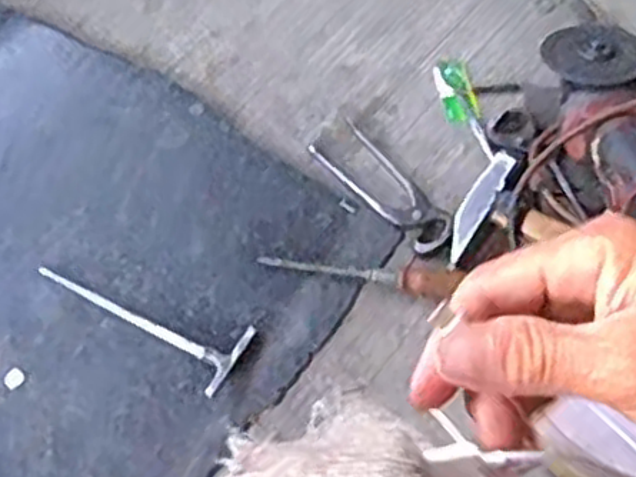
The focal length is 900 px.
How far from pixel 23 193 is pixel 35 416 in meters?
0.20

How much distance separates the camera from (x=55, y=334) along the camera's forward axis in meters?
0.75

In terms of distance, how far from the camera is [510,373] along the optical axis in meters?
0.28

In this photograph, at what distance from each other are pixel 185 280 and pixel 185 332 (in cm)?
4.5

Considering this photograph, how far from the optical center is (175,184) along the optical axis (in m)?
0.81

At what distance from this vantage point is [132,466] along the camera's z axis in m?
0.71

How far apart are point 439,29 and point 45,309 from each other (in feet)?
1.50

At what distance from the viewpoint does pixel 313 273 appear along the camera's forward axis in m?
0.78

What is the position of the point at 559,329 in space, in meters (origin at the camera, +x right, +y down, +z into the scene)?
(0.077, 0.029, 0.286)

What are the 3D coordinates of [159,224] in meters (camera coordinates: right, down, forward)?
(-0.136, -0.013, 0.792)

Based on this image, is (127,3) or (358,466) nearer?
(358,466)

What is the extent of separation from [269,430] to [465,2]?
0.47 m

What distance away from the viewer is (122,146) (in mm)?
822

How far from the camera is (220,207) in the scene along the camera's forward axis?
804 mm

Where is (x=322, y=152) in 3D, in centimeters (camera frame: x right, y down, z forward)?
(0.5, -8.1, 83.4)

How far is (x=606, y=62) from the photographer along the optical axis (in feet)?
2.57

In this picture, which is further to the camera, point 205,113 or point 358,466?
point 205,113

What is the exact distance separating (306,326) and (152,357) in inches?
4.98

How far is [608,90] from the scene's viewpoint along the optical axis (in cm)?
77.7

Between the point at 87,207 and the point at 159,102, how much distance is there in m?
0.12
